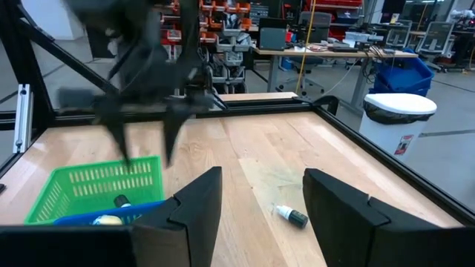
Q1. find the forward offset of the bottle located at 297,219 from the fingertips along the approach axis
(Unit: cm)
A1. around 18.7 cm

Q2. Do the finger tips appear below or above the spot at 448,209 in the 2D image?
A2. above

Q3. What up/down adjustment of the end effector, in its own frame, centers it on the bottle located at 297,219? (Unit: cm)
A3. 18.2 cm down

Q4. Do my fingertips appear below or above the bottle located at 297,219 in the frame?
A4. above

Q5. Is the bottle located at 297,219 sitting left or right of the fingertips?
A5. right

